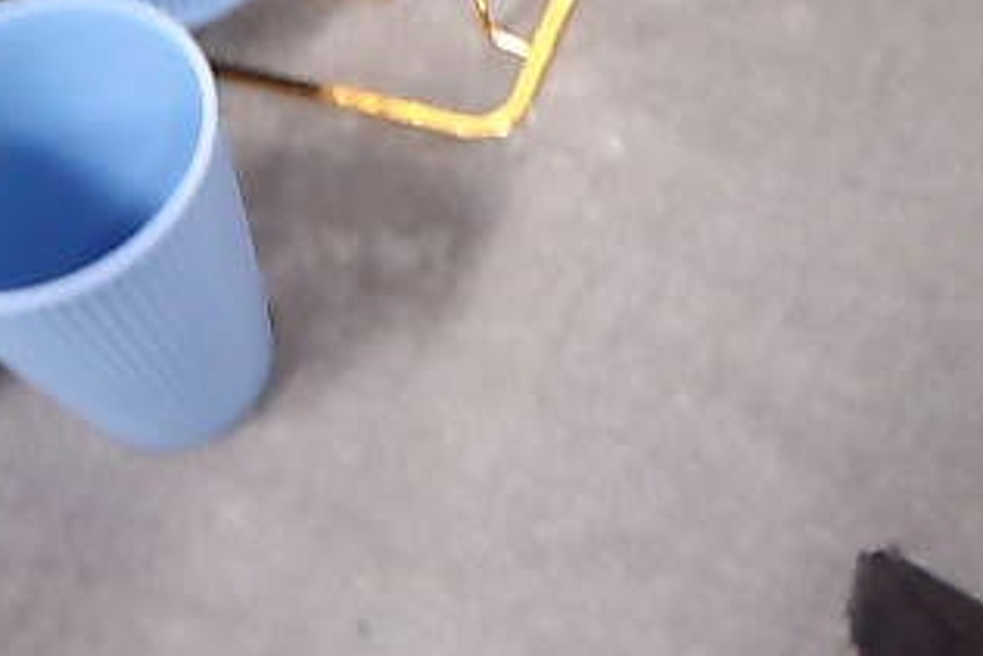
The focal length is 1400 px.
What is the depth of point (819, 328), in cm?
35.2
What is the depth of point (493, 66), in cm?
41.4
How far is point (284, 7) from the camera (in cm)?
44.3
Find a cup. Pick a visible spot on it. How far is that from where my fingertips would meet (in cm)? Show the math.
Where the fingertips would meet: at (343, 602), depth ≈ 12.3 cm
Cup: at (41, 169), depth ≈ 34.6 cm
Forward = object depth - fingertip depth = 34.6 - 12.3 = 22.3 cm
Right of the fingertips ≈ -7.3 cm
Down from the fingertips ≈ -5.4 cm
Distance = √(forward² + right² + down²) = √(22.3² + (-7.3)² + (-5.4)²) = 24.1 cm
